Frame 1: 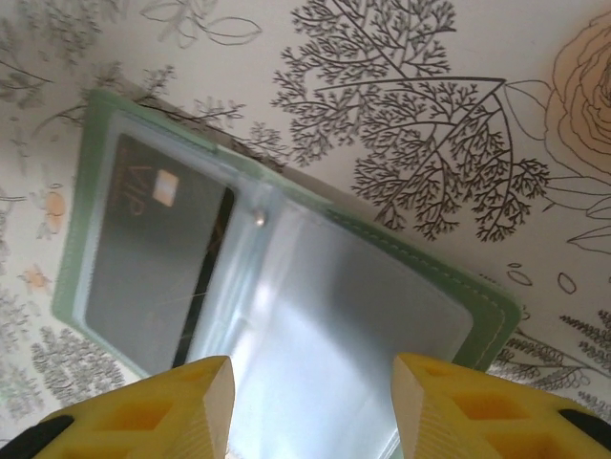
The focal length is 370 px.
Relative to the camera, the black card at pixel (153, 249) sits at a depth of 13.4 cm.
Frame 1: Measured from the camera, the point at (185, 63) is 12.8 cm away.
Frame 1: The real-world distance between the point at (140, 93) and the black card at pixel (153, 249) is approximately 5.8 cm.
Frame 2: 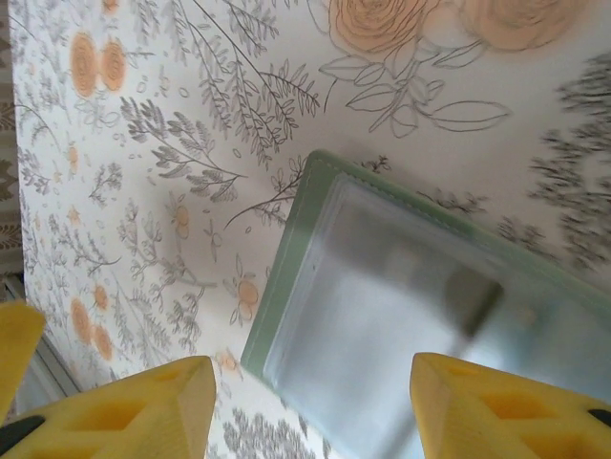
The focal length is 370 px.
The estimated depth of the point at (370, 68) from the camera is 11.9 cm.
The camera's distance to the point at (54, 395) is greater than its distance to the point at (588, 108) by 29.4 cm.
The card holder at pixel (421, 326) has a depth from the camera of 11.1 cm.
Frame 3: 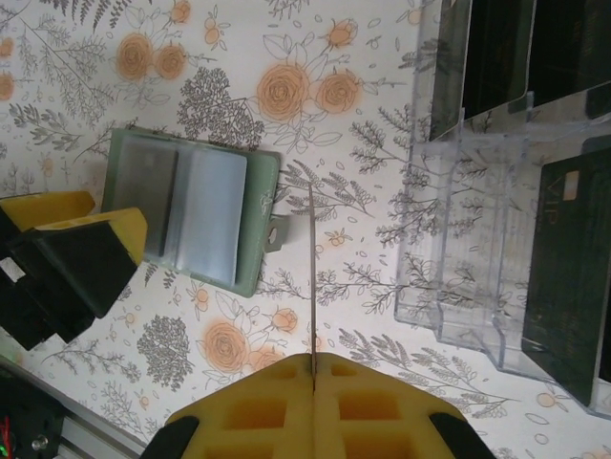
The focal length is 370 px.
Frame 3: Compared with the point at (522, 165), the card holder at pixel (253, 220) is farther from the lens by 6.4 cm.
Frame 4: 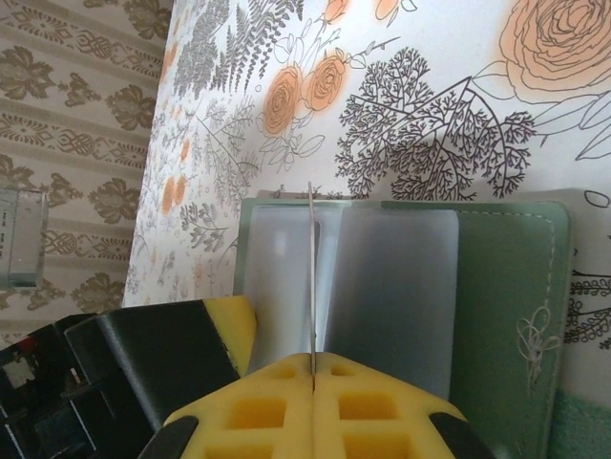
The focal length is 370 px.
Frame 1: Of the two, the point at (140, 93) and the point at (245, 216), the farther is the point at (140, 93).
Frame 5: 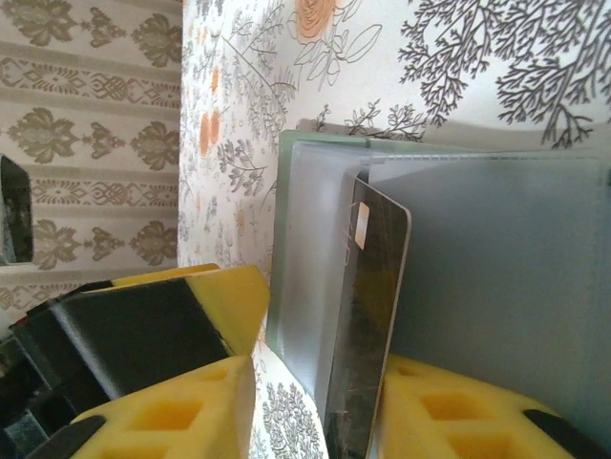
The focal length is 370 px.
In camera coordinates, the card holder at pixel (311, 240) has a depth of 13.6 cm.
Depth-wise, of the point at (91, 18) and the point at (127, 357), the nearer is the point at (127, 357).
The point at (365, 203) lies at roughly 9.3 cm from the camera.
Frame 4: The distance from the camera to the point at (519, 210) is 9.2 cm.
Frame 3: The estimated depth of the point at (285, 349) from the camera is 26.7 cm.
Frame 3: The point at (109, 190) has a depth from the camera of 31.4 cm.
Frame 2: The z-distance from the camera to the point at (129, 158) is 22.1 cm.
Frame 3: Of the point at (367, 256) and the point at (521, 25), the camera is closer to the point at (521, 25).
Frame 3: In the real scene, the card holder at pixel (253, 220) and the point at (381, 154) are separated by 10.2 cm, point to point.
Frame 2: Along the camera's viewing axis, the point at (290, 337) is 14.6 cm out.
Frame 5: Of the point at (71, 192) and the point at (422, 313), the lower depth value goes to the point at (422, 313).
